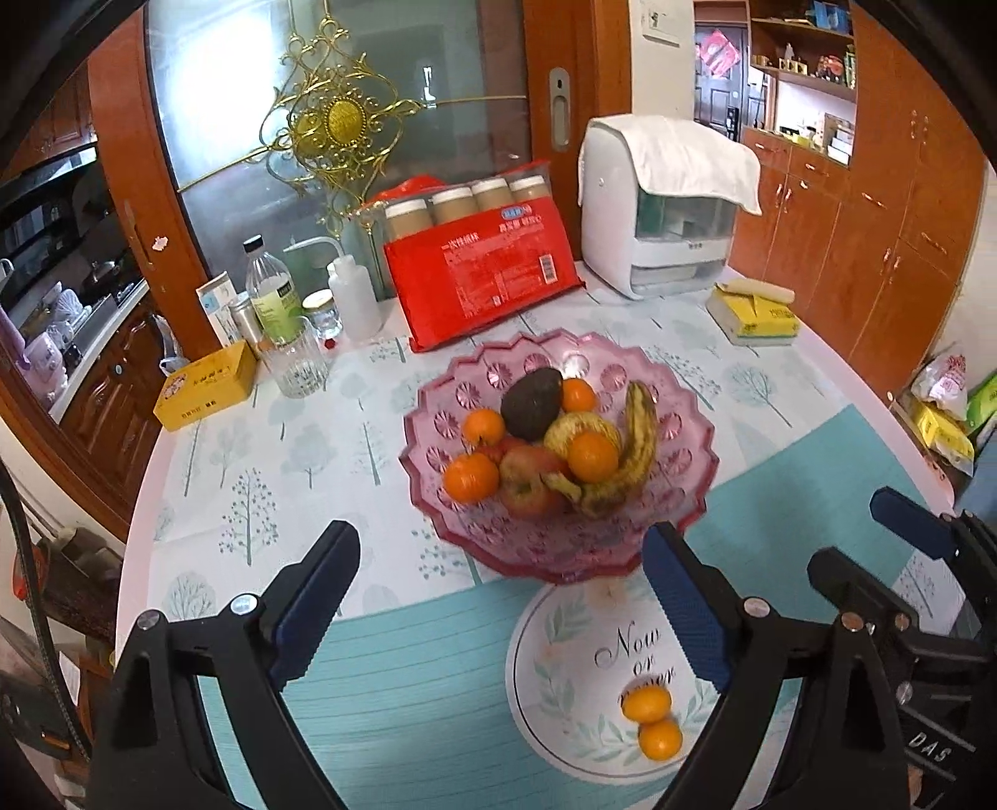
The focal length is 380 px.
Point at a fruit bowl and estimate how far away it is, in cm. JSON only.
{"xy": [562, 549], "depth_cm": 28.0}
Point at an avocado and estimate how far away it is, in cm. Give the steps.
Pixel: (531, 406)
Opposite edges: (511, 433), (557, 369)
Size in pixels = √((557 - 511)² + (433 - 369)²) = 79 px
Real size ≈ 7.4 cm
Distance from the camera = focal length · real size / size in pixels = 380 · 7.4 / 79 = 35.6 cm
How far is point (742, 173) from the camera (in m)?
0.42
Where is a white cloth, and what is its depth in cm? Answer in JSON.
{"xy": [680, 159], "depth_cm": 39.1}
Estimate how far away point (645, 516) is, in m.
0.30
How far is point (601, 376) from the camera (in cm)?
40.2
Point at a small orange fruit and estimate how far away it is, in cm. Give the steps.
Pixel: (593, 457)
Opposite edges: (573, 439), (610, 476)
Size in pixels = √((610 - 573)² + (476 - 439)²) = 52 px
Real size ≈ 4.2 cm
Distance from the camera = focal length · real size / size in pixels = 380 · 4.2 / 52 = 30.7 cm
